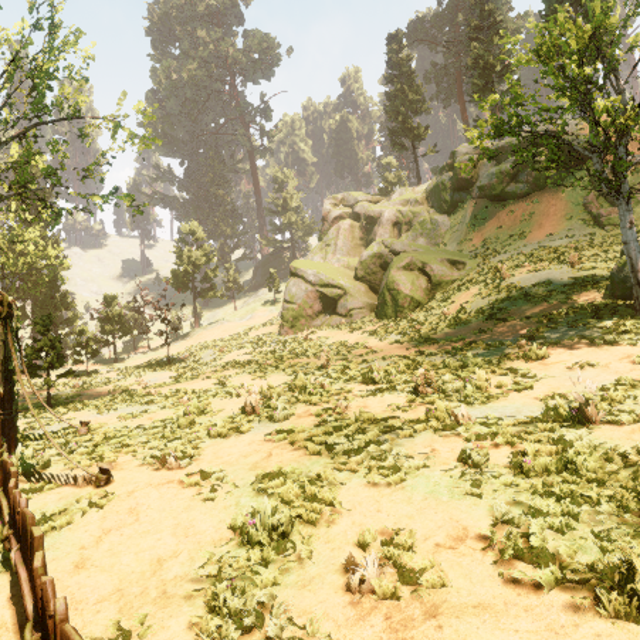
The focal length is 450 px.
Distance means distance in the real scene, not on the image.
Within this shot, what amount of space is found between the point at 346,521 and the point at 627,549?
3112 millimetres

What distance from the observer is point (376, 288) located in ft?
101

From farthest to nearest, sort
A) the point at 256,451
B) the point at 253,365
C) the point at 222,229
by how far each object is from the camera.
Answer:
the point at 222,229, the point at 253,365, the point at 256,451

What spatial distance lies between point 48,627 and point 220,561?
2.52 m

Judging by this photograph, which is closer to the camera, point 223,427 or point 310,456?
point 310,456

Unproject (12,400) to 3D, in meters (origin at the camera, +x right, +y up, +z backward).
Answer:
(-7.44, -1.92, -10.72)

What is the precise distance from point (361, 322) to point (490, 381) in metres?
16.9

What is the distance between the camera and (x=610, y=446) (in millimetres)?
7516

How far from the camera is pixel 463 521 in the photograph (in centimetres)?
609

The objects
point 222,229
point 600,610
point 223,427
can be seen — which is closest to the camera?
point 600,610

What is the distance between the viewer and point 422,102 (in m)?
44.2

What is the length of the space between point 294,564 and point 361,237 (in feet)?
126

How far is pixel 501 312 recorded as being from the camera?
18.9 metres

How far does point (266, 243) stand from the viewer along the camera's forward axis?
65861 millimetres

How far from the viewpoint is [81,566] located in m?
6.17

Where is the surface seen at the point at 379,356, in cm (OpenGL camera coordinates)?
(221, -132, -1787)

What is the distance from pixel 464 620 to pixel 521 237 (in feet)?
89.4

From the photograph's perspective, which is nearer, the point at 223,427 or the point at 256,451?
the point at 256,451

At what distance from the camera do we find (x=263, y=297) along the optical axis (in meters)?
59.5

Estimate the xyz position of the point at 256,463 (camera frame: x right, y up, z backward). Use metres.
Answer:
(-1.20, -2.58, -8.63)

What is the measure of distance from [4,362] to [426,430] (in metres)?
9.74

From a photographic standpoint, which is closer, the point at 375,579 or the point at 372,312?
the point at 375,579

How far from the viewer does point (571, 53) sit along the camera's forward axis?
39.6 feet
